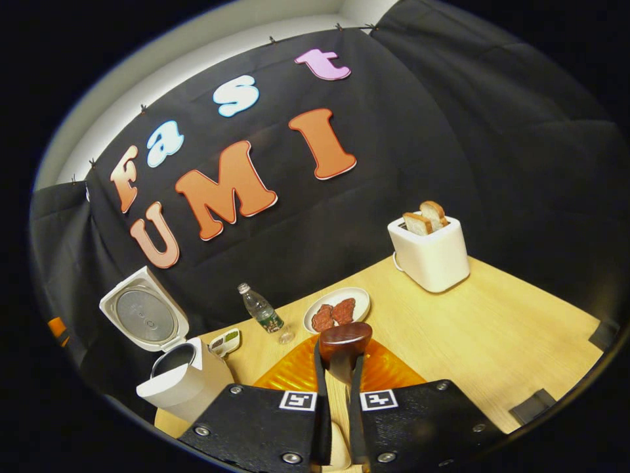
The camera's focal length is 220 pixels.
Find which of the spot at pixel 310,322 and the spot at pixel 338,282 lies farther from the camera. Use a full sentence. Of the spot at pixel 310,322 and the spot at pixel 338,282, the camera is farther from the spot at pixel 338,282.
How much extra depth does the spot at pixel 392,102 have over the spot at pixel 491,171? Use a full sentence. In this image, the spot at pixel 392,102 is behind the spot at pixel 491,171 by roughly 94 mm.
Estimate how far from the lens the spot at pixel 417,165 is. Use a full sentence. The distance between the camera and the spot at pixel 417,165 comes out to 698 mm.
camera to the spot at pixel 259,277 distance pls
Use a full sentence. Seen from the camera, the spot at pixel 259,277 lies at a depth of 809 mm.
How far does the spot at pixel 346,116 lie from the point of view of this shot? Use a full sentence. The camera sees the spot at pixel 346,116 at a depth of 671 mm.
